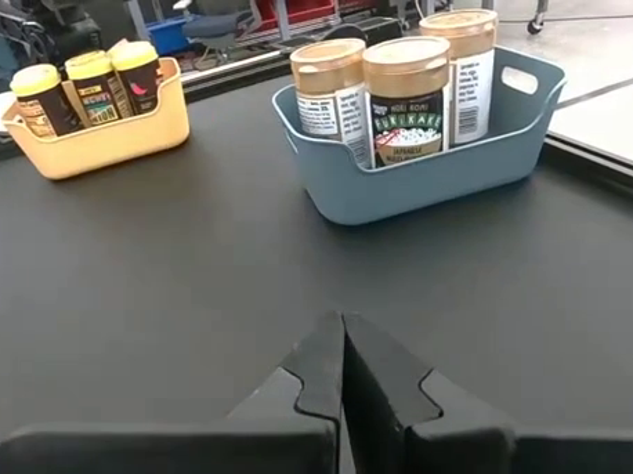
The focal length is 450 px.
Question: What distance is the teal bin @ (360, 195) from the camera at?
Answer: 31.7 cm.

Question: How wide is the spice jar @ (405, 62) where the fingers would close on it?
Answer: 5.5 cm.

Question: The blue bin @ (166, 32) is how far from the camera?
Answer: 353.9 cm.

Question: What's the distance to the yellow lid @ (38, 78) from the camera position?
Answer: 47.6 cm.

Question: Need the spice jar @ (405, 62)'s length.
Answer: 8.7 cm.

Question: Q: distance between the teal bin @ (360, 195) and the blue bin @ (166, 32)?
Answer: 381.0 cm.

